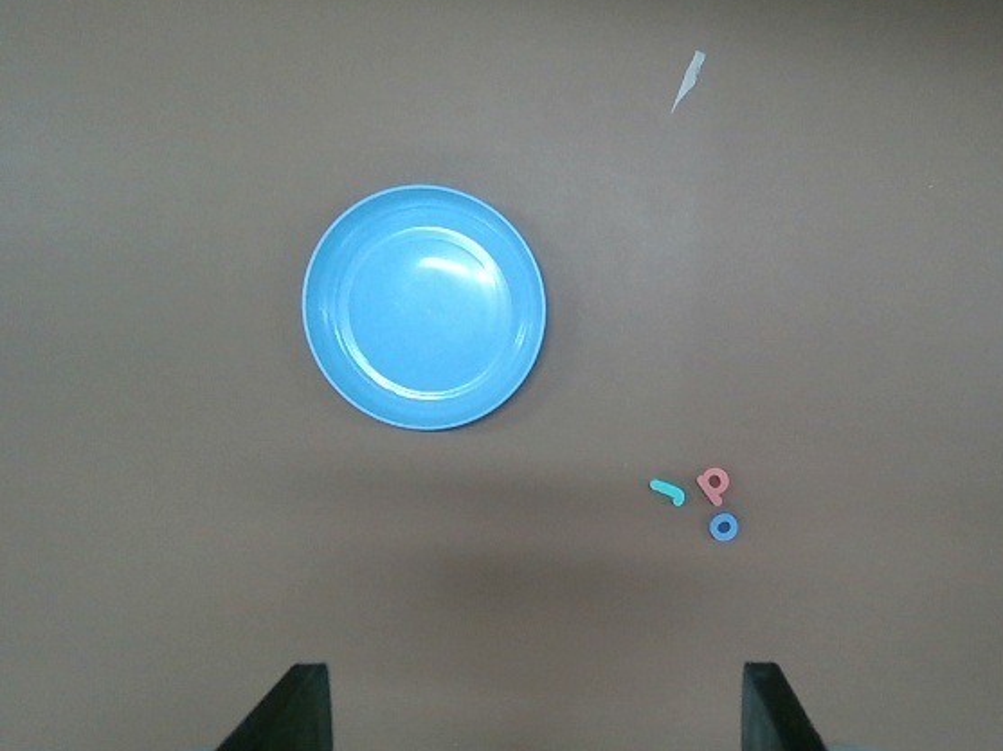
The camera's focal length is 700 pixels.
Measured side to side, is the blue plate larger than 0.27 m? nope
